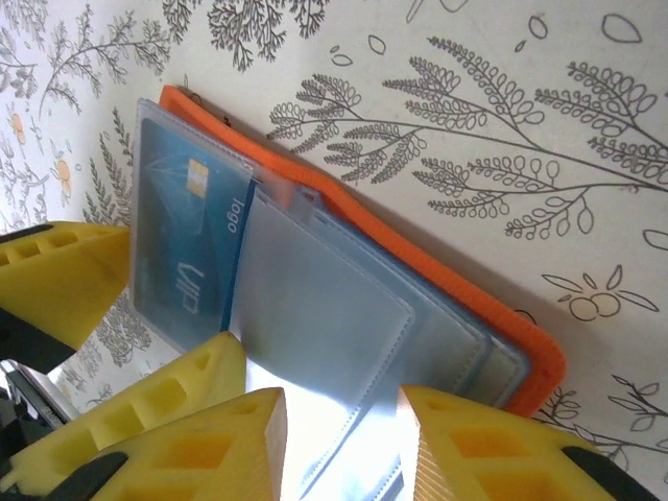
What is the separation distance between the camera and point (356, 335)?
0.347ft

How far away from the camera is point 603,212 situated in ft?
0.248

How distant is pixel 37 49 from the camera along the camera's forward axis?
7.85 inches

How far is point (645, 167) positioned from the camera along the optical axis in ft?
0.231

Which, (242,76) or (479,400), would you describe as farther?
(242,76)

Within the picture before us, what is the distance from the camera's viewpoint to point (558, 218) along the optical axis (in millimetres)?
81

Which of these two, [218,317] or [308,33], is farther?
[218,317]

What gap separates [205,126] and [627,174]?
11.3 centimetres

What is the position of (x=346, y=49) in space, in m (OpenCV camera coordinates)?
(0.002, -0.049, 0.099)

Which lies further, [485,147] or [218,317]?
[218,317]

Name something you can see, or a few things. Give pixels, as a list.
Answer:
- empty clear sleeve (324, 303)

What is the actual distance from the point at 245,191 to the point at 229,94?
1.36 inches

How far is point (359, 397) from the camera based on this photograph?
110 mm

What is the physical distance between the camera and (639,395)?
3.13 inches

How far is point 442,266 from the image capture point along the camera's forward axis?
0.095 meters

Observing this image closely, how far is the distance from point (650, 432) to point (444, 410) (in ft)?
0.140

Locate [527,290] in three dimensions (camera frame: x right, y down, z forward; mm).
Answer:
(41, 9, 88)

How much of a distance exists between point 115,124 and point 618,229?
0.183m
